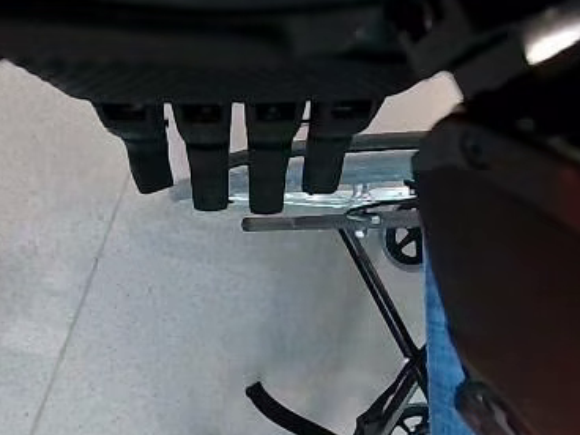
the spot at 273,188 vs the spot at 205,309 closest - The spot at 273,188.
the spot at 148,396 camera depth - 63.1cm.
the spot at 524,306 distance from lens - 6.3cm.
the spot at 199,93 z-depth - 8.6cm.
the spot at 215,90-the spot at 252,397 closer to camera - The spot at 215,90.
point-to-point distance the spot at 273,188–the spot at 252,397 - 63.9cm.
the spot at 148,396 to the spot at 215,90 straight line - 63.8cm.
